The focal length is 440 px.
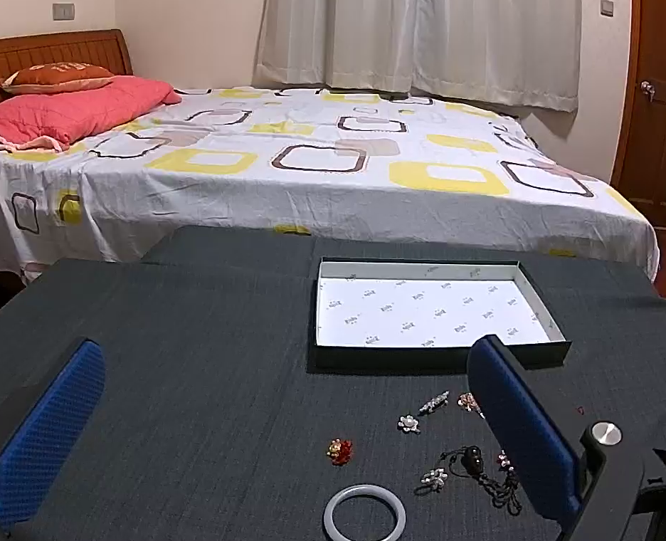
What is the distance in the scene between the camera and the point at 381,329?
22.42 inches

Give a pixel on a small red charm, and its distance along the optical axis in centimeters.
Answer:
(339, 451), 39.4 centimeters

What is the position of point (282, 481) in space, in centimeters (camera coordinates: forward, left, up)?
(36.7, 4.1, -19.4)

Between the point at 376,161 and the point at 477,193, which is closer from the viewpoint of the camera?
the point at 477,193

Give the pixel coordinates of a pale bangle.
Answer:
[364,517]

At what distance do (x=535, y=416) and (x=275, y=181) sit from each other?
0.840 m

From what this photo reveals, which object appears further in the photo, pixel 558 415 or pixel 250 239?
pixel 250 239

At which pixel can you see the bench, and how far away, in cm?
(174,371), 47.6 cm

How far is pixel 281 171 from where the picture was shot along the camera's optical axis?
3.066 ft

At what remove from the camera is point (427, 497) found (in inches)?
13.99

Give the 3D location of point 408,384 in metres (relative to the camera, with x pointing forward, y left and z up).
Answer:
(0.486, -0.087, -0.130)

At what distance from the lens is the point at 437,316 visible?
0.597 metres

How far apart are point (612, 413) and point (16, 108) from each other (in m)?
1.725

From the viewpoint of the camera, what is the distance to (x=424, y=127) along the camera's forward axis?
143.1 centimetres

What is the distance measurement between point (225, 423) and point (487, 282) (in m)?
0.456

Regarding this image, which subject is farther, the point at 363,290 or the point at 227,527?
the point at 363,290

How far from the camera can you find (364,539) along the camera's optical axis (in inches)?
12.51

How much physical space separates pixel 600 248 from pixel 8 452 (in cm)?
100.2

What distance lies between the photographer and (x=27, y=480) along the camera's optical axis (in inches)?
2.59

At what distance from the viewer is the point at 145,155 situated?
1.019 meters
